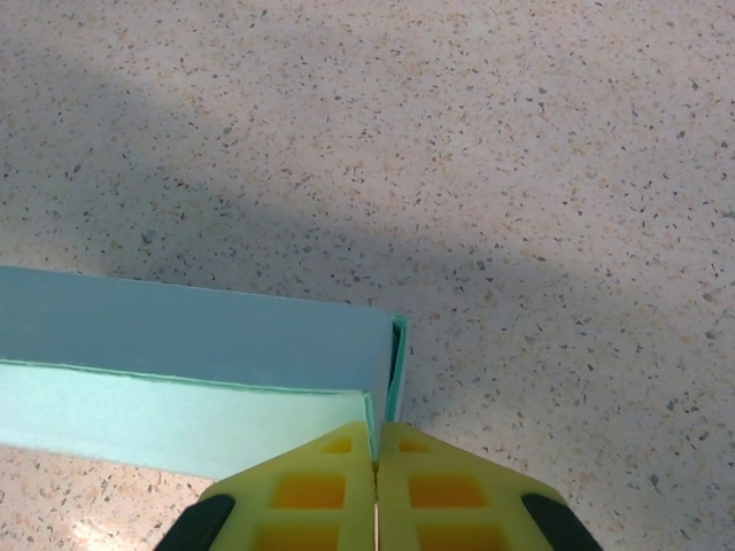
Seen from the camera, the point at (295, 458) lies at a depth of 7.5 centimetres.
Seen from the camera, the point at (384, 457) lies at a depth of 7.5 centimetres.
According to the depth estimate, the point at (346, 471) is 7.1 centimetres from the camera.
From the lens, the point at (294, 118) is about 24.5 centimetres away.
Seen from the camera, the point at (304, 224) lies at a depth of 22.5 centimetres.
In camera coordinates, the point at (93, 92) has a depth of 26.1 centimetres.
